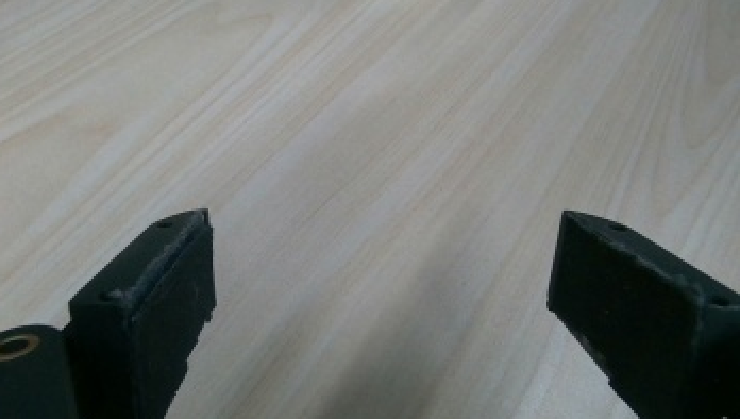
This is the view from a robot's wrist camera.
How far away from the viewer does point [251, 239] sit? I need it in millimetres. Just the number.
141
For this image, is point [651, 126] less than 400 mm away from the camera? Return a boolean.
True
For my depth test, please say which of point [513, 339] and point [200, 18] is the farther object.
point [200, 18]
distance point [200, 18] and point [432, 139]
I need it in millimetres. Just the number.
107
Depth estimate for point [432, 139], please. I need it in millimetres. Just the number.
169
Point [249, 52]: more than 390 mm from the lens or not? Return a boolean.
False
